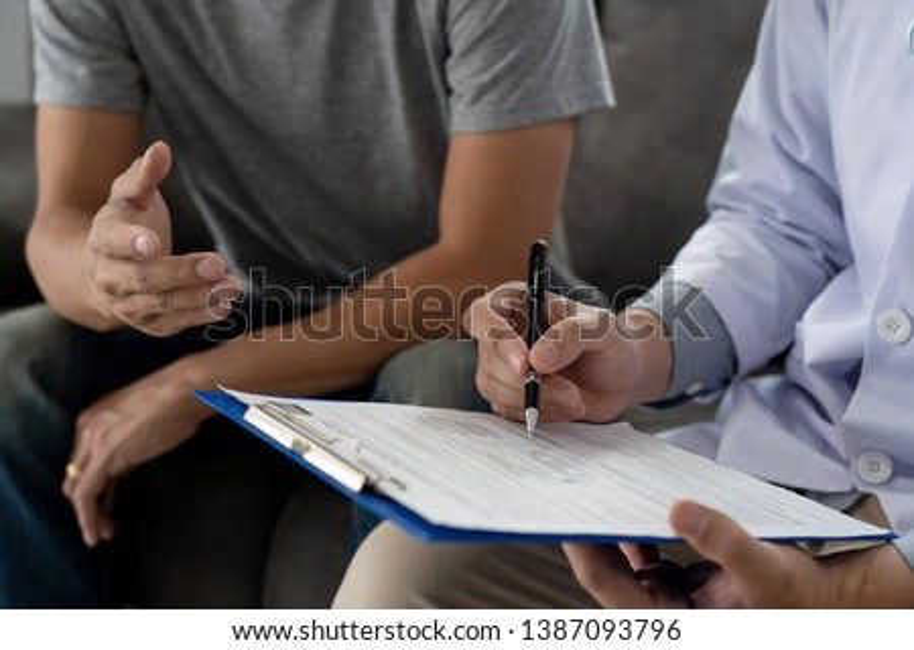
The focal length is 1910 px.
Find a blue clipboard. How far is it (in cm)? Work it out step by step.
Location: (415, 518)
Endpoints: (202, 397), (890, 537)
Size in the image = sqrt((890 - 202)^2 + (537 - 397)^2) = 702 px
Actual size: about 35.2 cm
Distance from the camera = focal length * actual size / size in the image = 1910 * 35.2 / 702 = 95.8 cm
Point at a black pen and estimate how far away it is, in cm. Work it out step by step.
Location: (535, 328)
Endpoints: (531, 435), (539, 240)
Size in the image = sqrt((539 - 531)^2 + (435 - 240)^2) = 195 px
Actual size: about 12.1 cm
Distance from the camera = focal length * actual size / size in the image = 1910 * 12.1 / 195 = 118.5 cm
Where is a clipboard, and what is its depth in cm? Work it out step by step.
Location: (384, 488)
Endpoints: (202, 397), (890, 537)
Size in the image = sqrt((890 - 202)^2 + (537 - 397)^2) = 702 px
Actual size: about 37.9 cm
Distance from the camera = focal length * actual size / size in the image = 1910 * 37.9 / 702 = 103.1 cm
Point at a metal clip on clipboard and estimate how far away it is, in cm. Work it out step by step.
Location: (317, 445)
Endpoints: (248, 407), (405, 488)
Size in the image = sqrt((405 - 248)^2 + (488 - 407)^2) = 177 px
Actual size: about 9.4 cm
Distance from the camera = focal length * actual size / size in the image = 1910 * 9.4 / 177 = 101.4 cm
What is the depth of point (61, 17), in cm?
161.3
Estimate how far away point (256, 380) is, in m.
1.507
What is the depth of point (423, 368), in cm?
141.1
